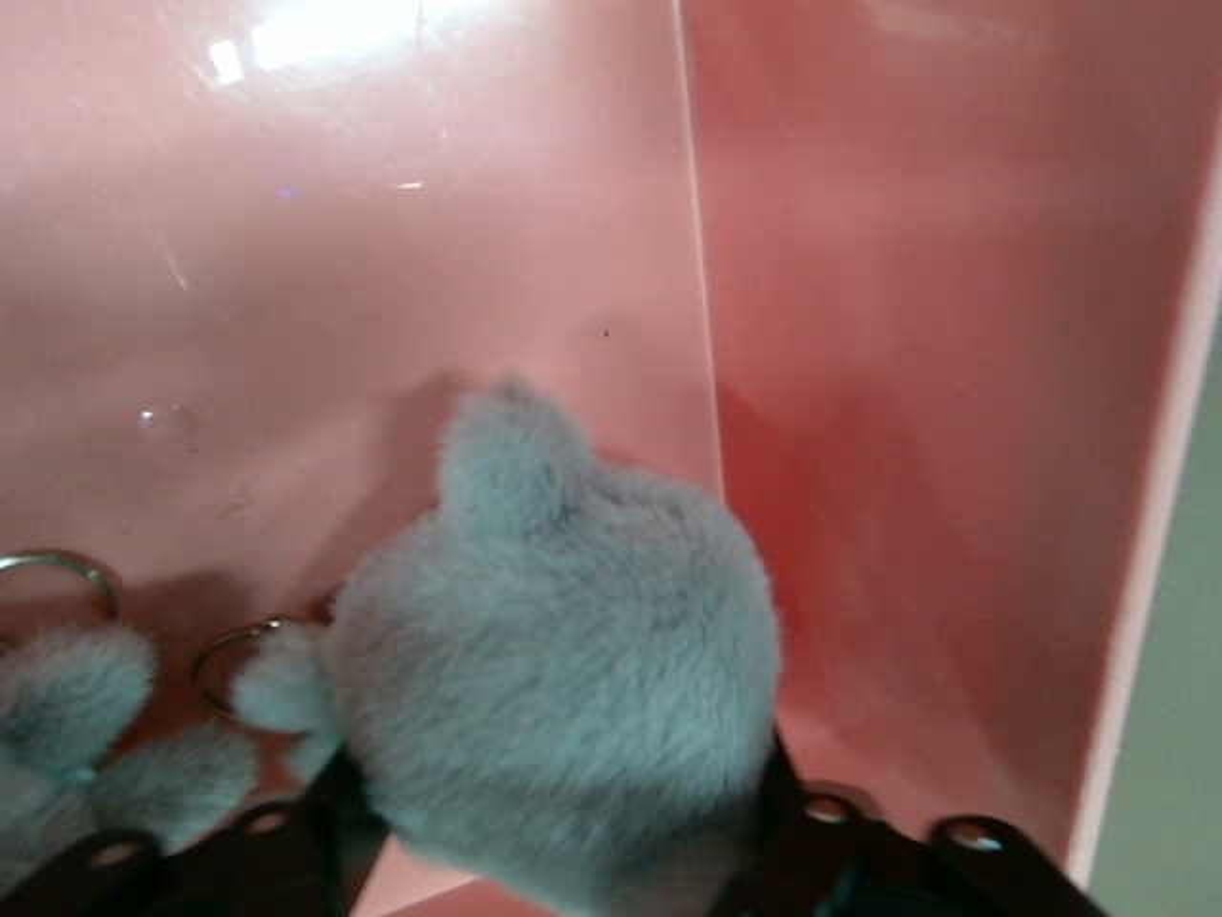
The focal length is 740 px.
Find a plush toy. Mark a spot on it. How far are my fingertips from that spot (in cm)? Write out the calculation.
Where the fingertips would meet: pixel (566, 730), depth ~ 16.4 cm
Plush toy: pixel (541, 673), depth ~ 11.1 cm
Ahead = object depth - fingertip depth = 11.1 - 16.4 = -5.3 cm
Right of the fingertips ~ 0.0 cm
Down from the fingertips ~ -2.8 cm
Distance = sqrt(ahead**2 + right**2 + down**2) = sqrt((-5.3)**2 + 0.0**2 + (-2.8)**2) = 6.0 cm
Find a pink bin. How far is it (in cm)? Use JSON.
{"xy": [860, 266], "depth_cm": 11.1}
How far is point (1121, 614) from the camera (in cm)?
8.6
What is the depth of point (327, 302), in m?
0.137
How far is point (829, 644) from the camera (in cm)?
15.3
